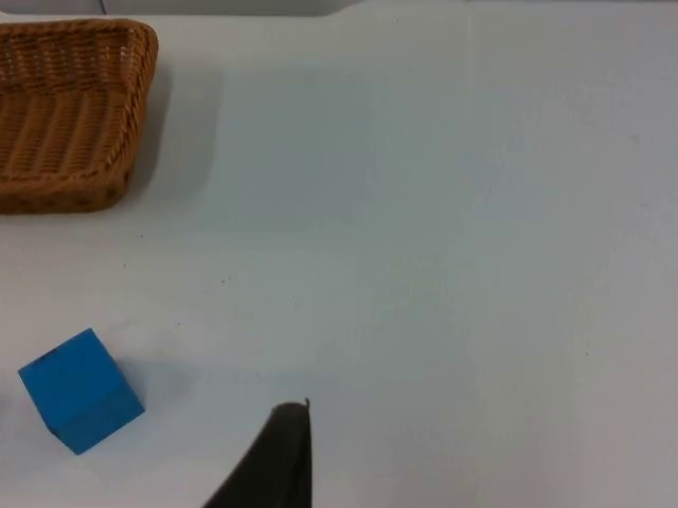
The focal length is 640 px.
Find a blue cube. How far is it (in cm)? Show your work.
Position in the image: (78, 389)
Opposite edges: (53, 350), (108, 435)
Span in pixels = √((108 - 53)² + (435 - 350)²) = 101 px
Physical span ≈ 6.5 cm
Distance = focal length · physical span / span in pixels = 640 · 6.5 / 101 = 41.2 cm
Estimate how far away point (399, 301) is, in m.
0.474
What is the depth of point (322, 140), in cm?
57.1
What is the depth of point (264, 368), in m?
0.447
